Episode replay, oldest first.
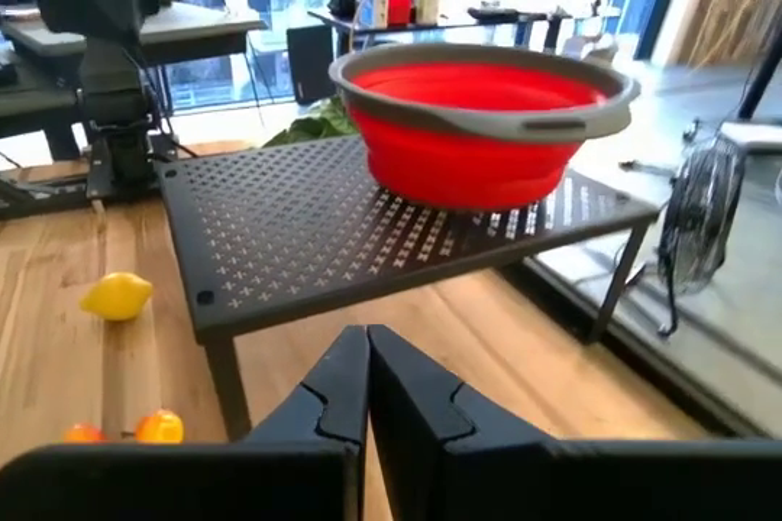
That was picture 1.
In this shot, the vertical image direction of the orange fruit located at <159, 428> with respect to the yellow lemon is down.
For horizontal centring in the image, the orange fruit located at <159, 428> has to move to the right.
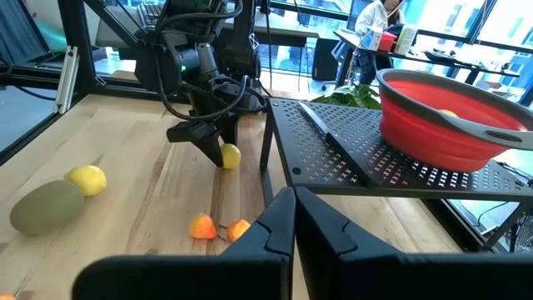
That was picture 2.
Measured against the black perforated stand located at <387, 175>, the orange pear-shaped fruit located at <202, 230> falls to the left in the image.
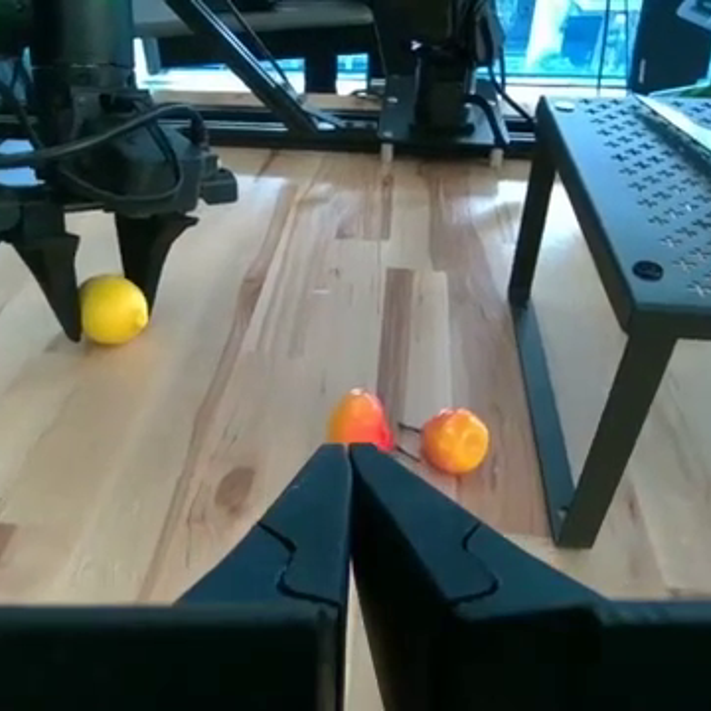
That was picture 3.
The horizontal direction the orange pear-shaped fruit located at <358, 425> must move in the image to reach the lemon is left.
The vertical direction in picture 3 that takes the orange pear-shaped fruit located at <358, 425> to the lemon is up.
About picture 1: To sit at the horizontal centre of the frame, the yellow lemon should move right.
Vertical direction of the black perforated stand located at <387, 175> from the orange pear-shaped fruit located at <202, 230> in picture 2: up
